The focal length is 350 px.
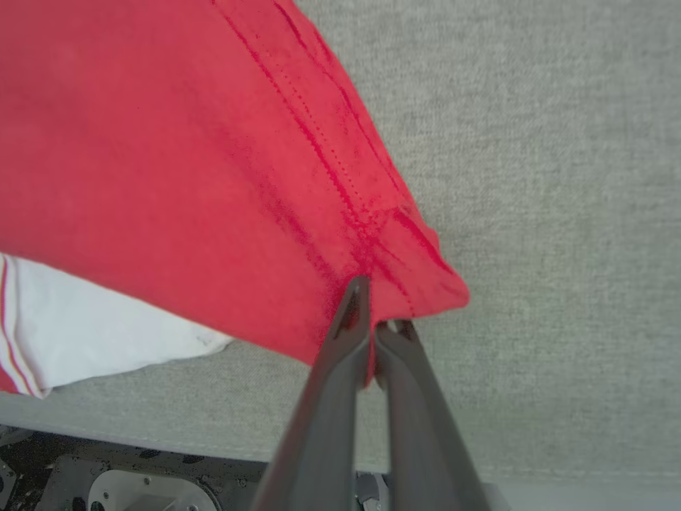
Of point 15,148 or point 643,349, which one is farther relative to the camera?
point 15,148

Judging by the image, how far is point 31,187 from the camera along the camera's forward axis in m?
0.145

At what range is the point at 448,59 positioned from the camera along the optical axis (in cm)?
11.3

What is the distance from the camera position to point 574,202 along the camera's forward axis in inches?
4.33

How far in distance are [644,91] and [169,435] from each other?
0.221m

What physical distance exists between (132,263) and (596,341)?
6.91 inches

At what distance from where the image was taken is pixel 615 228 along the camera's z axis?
0.108 m

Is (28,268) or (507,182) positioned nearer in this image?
(507,182)

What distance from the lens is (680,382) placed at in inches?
4.31

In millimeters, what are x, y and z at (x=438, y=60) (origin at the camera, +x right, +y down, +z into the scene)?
(33, -65, 113)

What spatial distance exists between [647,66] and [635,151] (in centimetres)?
2.6

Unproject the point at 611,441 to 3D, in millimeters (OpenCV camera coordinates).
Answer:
(97, 67, 118)

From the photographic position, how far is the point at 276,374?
14.1 centimetres

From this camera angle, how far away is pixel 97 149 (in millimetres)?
136

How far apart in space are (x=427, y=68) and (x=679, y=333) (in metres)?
0.122

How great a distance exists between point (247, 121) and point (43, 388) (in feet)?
0.533

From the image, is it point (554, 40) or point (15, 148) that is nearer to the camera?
point (554, 40)

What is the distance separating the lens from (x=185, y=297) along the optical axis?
0.456 ft

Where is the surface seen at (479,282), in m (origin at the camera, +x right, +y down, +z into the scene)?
(0.048, 0.009, 0.120)

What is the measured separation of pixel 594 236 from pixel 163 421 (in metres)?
0.187

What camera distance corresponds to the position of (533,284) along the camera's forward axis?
0.116 meters
